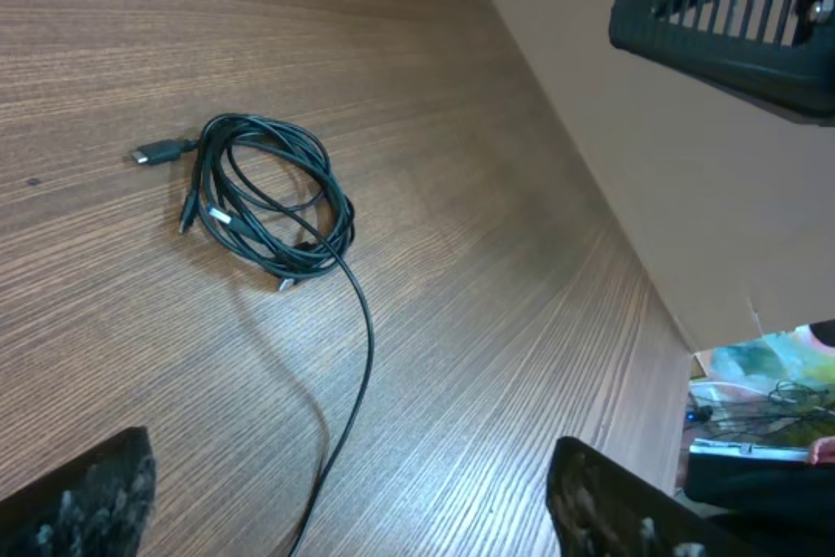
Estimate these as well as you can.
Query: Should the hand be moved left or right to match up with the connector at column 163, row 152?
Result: left
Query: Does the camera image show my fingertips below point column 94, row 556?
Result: no
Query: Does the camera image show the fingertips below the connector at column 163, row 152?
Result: yes
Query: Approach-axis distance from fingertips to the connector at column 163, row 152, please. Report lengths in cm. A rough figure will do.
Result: 23
